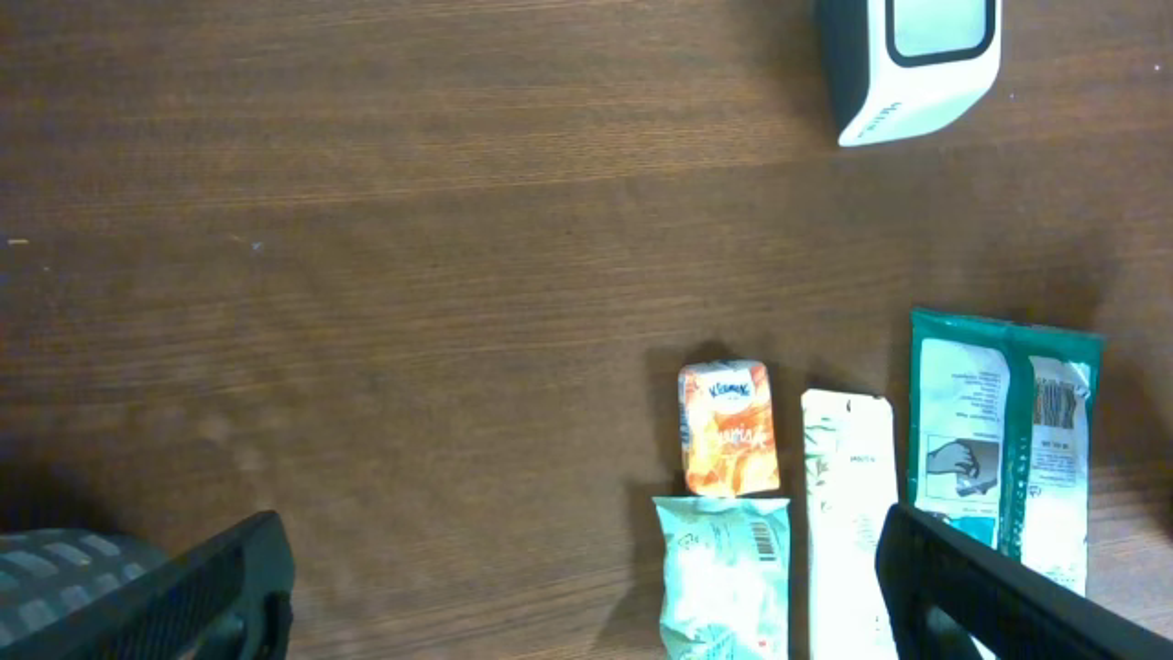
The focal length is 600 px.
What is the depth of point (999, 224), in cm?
42.2
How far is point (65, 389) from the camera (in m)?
0.331
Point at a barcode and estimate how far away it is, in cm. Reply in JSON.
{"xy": [1052, 393], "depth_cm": 39.3}
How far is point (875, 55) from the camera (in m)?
0.347
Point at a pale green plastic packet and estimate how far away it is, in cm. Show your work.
Location: (726, 534)
Opposite edges: (666, 578), (787, 578)
Span in pixels = 787 − 666 = 121 px
Actual span ≈ 7.0 cm
Distance from the camera = focal length × actual span / span in pixels = 600 × 7.0 / 121 = 34.7 cm
